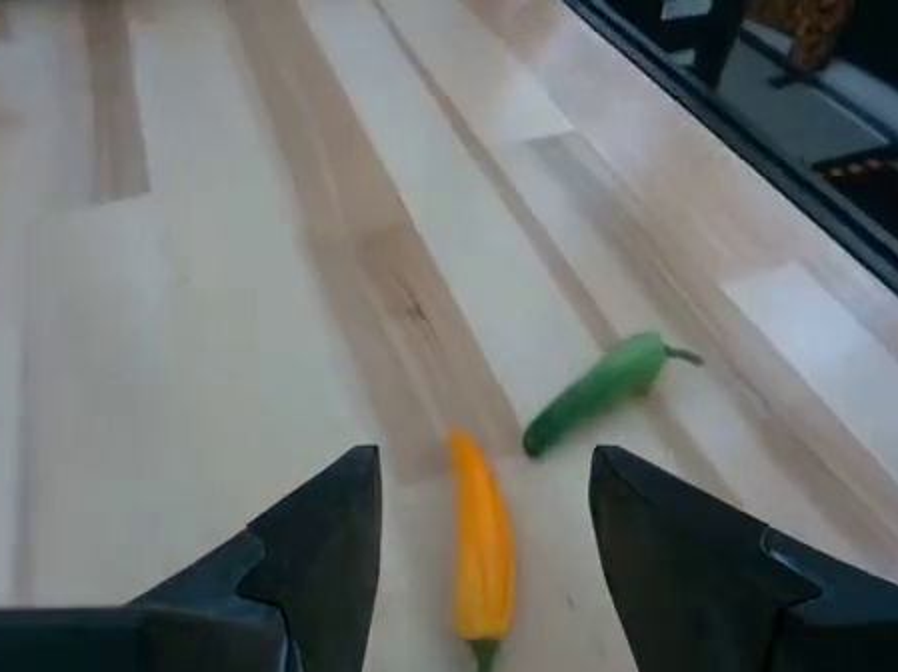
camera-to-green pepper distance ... 18.6 cm.
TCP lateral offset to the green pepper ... 3.8 cm right.
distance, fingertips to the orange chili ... 5.3 cm.
